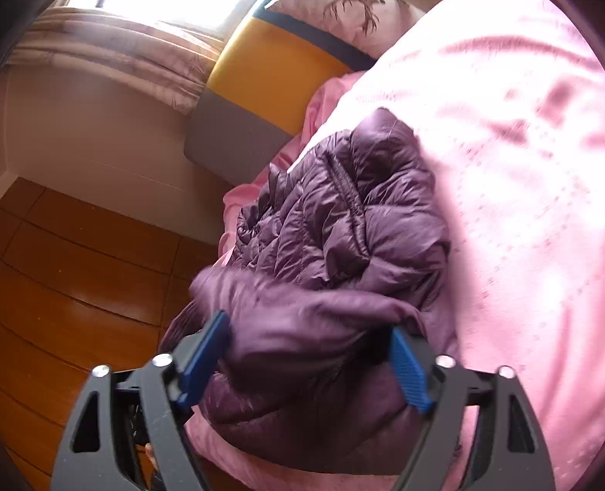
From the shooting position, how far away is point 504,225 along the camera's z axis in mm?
96

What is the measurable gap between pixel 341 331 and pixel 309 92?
38.67 inches

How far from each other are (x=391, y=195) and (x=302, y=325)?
8.7 cm

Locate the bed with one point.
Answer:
(514, 188)

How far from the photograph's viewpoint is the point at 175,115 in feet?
3.45

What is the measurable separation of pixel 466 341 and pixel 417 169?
10.2 cm

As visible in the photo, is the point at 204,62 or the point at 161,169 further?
the point at 161,169

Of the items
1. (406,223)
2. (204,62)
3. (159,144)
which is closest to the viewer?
(406,223)

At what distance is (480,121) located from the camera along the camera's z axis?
118mm

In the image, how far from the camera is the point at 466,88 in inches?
5.07

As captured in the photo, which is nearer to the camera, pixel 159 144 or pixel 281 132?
pixel 281 132

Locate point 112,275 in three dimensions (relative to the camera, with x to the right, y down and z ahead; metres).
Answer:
(-1.189, 0.180, 1.132)

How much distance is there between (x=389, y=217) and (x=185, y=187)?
1.60 meters

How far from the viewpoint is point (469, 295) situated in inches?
4.17

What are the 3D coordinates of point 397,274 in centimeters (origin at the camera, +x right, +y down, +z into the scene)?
(4.4, 1.3, 10.4)

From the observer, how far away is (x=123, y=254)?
50.23 inches

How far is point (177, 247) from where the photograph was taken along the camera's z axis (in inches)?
64.55

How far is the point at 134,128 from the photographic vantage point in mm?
1049
